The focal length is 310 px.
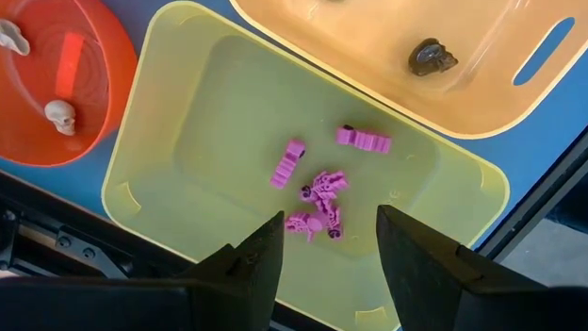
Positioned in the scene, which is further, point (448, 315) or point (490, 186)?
point (490, 186)

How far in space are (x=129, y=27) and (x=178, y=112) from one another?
6.2 cm

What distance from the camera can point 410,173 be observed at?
213 millimetres

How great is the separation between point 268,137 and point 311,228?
2.81 inches

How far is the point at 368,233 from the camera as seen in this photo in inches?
9.16

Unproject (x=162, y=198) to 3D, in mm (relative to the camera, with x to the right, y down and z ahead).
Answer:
(-88, 22, 205)

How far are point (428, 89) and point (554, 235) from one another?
15.4cm

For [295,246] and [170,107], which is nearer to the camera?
[170,107]

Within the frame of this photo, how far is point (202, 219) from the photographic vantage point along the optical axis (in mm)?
210

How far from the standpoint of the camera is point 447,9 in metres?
0.174

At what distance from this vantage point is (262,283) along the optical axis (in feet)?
0.233

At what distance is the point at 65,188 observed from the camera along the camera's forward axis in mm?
250

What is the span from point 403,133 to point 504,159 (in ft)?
0.238

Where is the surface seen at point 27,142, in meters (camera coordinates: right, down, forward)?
(-0.177, -0.015, 0.201)

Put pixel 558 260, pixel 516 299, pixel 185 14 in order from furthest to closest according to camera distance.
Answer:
pixel 558 260
pixel 185 14
pixel 516 299

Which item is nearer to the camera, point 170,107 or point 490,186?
point 490,186

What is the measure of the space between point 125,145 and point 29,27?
12.6 cm

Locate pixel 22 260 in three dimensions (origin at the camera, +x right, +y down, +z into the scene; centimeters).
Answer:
(-23.0, 8.1, 25.6)

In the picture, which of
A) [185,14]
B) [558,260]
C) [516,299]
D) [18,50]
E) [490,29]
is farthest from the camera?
[558,260]

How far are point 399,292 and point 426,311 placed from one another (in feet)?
0.047

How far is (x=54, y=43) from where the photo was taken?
0.205 meters

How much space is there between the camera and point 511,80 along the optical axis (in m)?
0.152

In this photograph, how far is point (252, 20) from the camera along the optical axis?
133 mm
